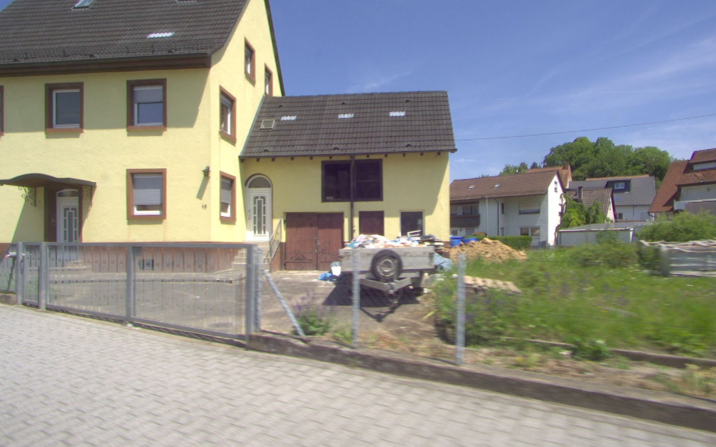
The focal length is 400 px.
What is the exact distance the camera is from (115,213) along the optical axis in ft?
43.8

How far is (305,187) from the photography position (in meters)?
15.7

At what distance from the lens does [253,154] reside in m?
15.5

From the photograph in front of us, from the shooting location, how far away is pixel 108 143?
531 inches

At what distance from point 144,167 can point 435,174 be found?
10.0 meters

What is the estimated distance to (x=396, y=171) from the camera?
50.1ft

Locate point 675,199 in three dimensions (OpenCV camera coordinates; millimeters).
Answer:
(38399, -2834, 49441)

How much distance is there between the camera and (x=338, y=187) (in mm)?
20502

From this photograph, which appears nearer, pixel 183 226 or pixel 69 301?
pixel 69 301

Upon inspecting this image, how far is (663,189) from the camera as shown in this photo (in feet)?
169

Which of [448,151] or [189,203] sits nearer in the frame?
[189,203]

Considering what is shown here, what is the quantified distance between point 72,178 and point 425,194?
11.6m

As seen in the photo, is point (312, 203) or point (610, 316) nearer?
point (610, 316)

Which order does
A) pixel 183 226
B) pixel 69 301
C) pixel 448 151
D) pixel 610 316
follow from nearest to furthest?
pixel 610 316 < pixel 69 301 < pixel 183 226 < pixel 448 151

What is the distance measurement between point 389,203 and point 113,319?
404 inches

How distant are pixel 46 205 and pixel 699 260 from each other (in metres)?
18.3

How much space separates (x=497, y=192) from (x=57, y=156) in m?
45.9

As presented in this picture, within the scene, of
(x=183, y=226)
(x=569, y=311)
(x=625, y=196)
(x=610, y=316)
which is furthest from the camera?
(x=625, y=196)

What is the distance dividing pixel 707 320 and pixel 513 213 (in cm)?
4833

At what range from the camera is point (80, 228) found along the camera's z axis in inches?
536

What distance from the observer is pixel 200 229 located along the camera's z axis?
13059 millimetres

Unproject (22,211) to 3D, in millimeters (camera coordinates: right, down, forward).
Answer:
(-11431, -386, 13719)

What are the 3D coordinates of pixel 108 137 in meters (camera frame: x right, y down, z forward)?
(-8.31, -2.75, 13.49)
